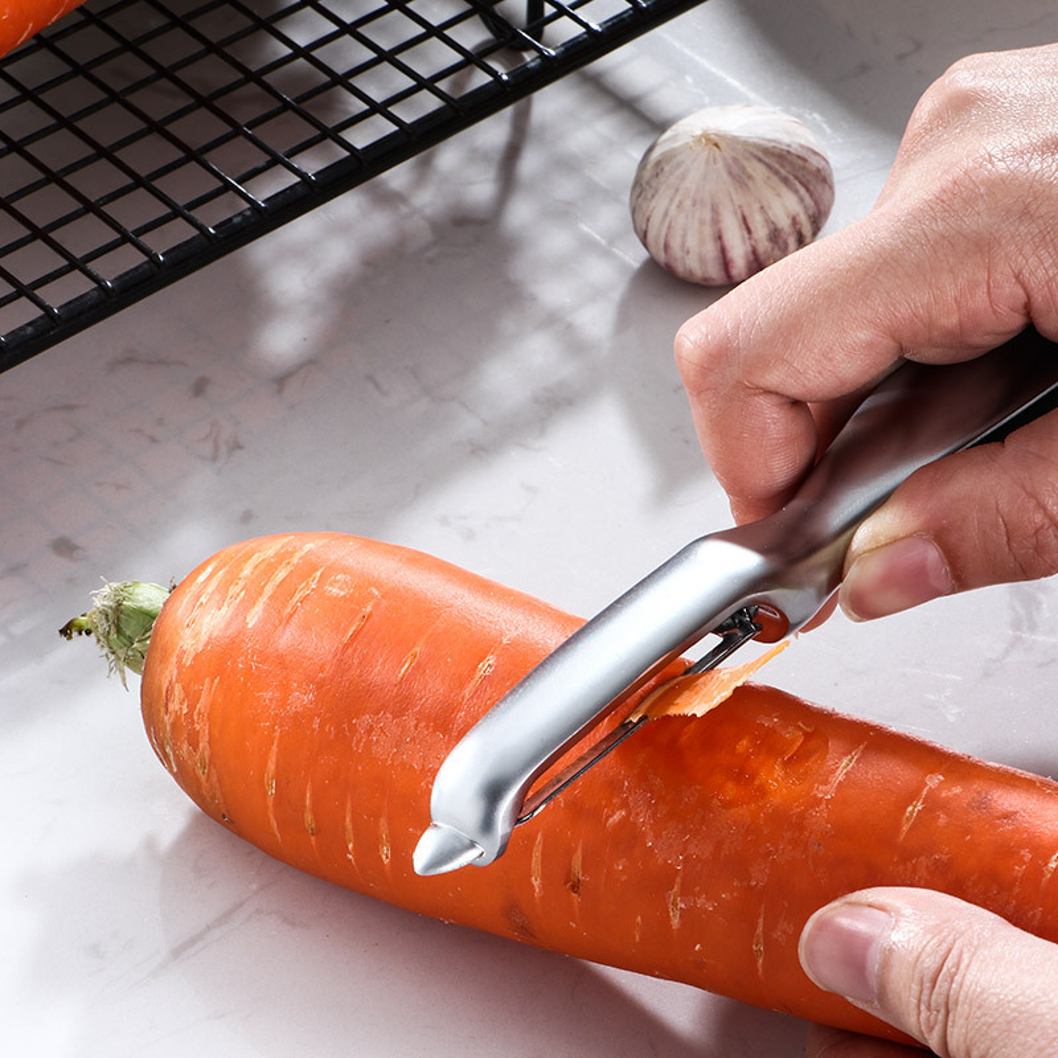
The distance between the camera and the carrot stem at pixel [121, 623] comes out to 0.378 metres.
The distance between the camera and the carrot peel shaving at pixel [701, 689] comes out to 0.322 metres.
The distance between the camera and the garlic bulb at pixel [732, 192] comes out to 0.436 metres.
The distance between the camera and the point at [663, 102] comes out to 0.504 metres.
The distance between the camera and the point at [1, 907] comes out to 0.364 metres.
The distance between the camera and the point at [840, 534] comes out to 0.313 metres.
